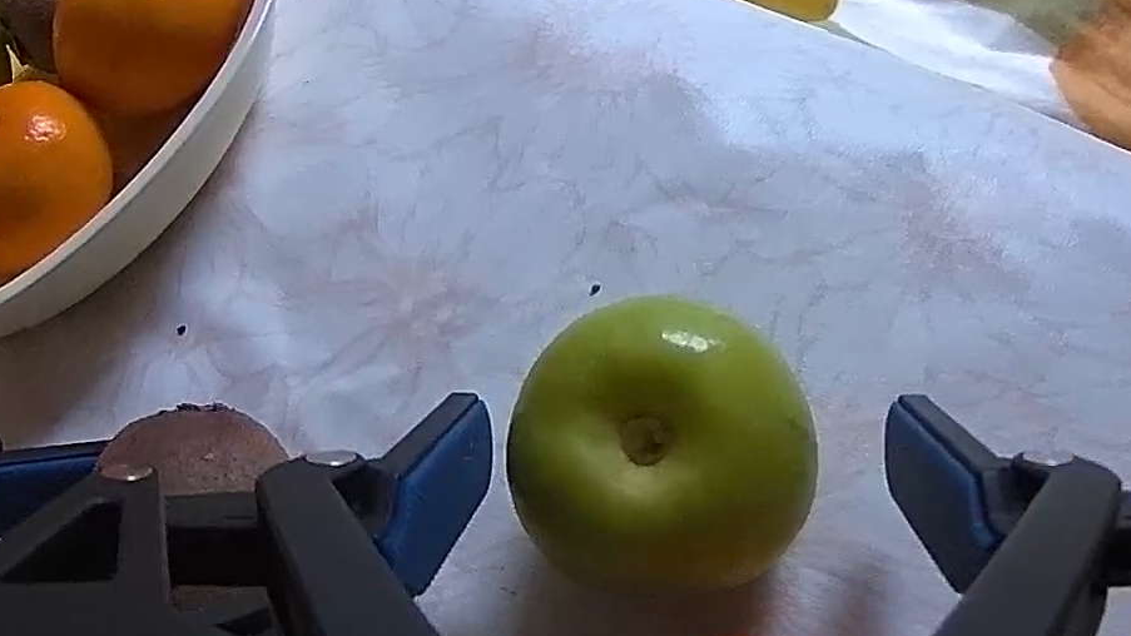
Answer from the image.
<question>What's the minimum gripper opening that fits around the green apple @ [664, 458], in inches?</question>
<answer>1.8 inches</answer>
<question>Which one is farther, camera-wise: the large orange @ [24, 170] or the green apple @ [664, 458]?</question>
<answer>the large orange</answer>
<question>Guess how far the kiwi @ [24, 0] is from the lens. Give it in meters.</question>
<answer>0.259 meters</answer>
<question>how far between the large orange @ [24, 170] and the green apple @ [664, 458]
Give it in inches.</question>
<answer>7.7 inches</answer>
